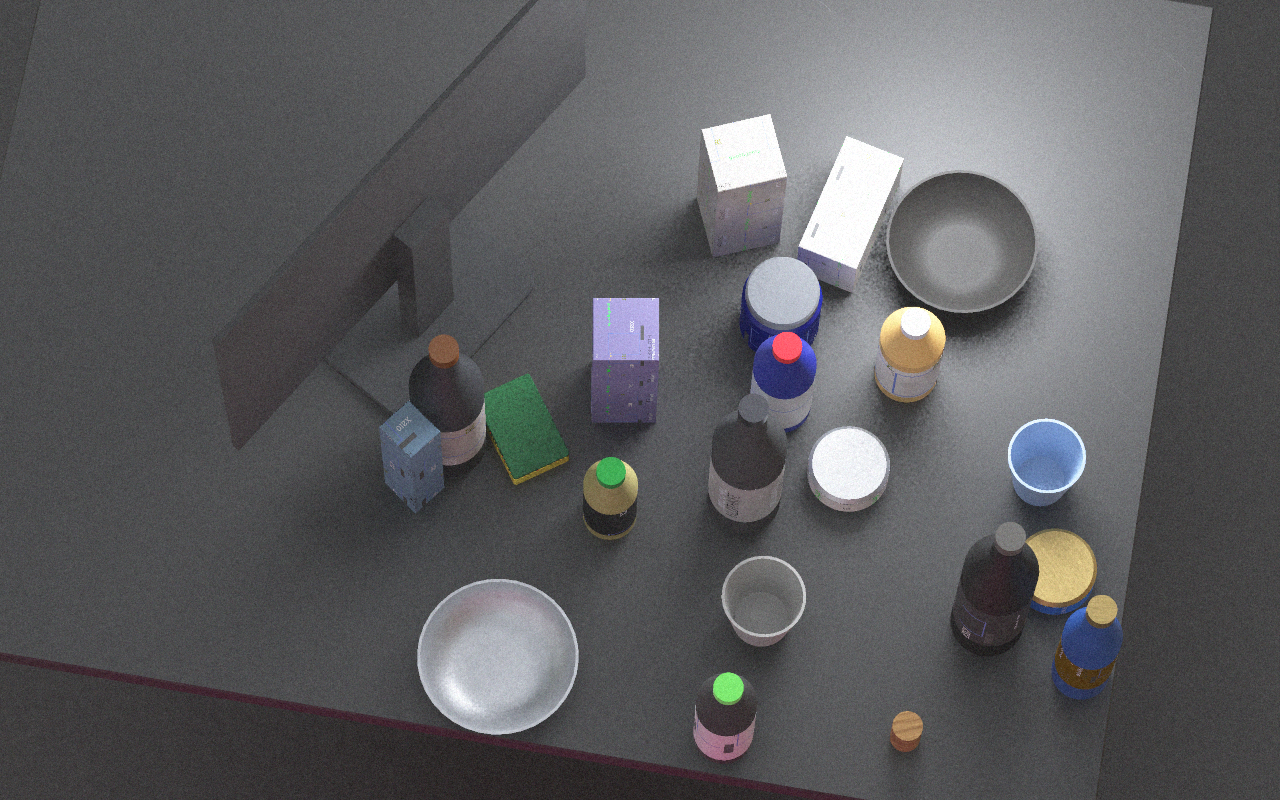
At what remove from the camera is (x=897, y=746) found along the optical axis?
17.579 ft

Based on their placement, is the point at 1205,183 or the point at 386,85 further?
the point at 1205,183

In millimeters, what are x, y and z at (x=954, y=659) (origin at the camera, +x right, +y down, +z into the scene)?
(324, 267, 5400)

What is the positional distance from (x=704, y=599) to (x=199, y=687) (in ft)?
1.732

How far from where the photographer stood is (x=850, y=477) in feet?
17.794

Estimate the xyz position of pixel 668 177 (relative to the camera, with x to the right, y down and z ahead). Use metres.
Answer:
(0.030, -0.236, 5.563)

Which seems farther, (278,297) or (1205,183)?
(1205,183)

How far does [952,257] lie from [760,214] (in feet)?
0.749

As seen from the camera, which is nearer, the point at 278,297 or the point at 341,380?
the point at 278,297

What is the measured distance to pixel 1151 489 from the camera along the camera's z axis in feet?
21.029

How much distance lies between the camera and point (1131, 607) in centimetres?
636.2

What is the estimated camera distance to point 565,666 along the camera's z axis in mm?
5370

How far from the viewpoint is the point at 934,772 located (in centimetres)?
536.2

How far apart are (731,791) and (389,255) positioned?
1225mm

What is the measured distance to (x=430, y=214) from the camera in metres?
5.247

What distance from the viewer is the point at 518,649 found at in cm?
539.3

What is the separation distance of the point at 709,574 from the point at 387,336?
1.388 feet
